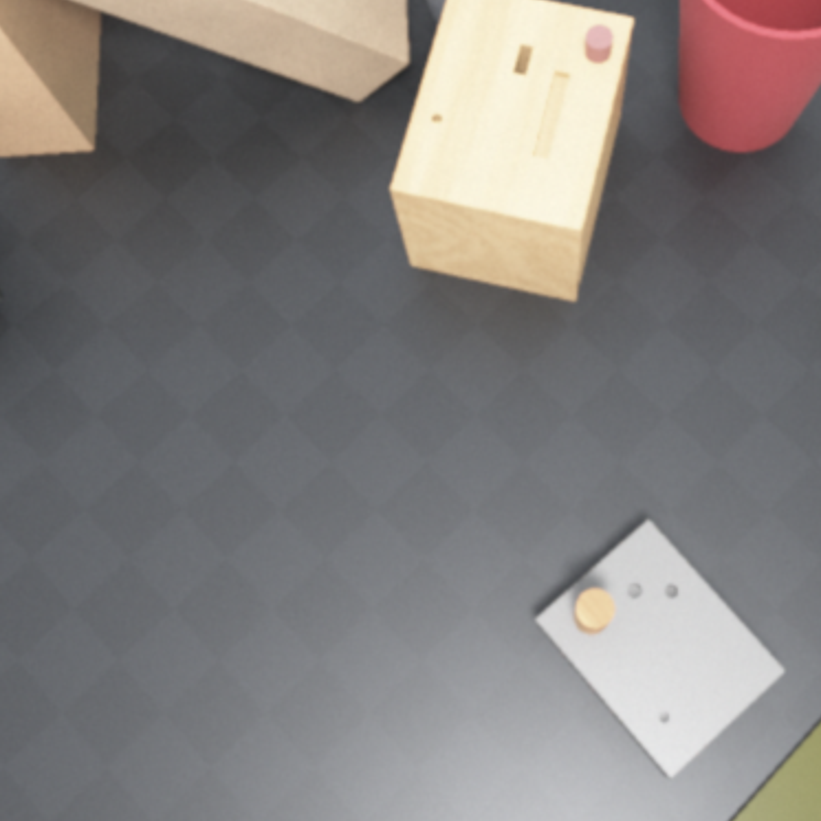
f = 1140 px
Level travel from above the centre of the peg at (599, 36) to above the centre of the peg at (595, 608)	21.9 centimeters
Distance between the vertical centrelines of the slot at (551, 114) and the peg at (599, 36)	3.4 centimeters
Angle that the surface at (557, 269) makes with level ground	90 deg
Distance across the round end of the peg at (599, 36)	1.1 centimeters
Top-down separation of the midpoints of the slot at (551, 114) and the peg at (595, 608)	19.2 centimeters
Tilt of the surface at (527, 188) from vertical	90 deg
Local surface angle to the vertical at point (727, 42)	6 deg
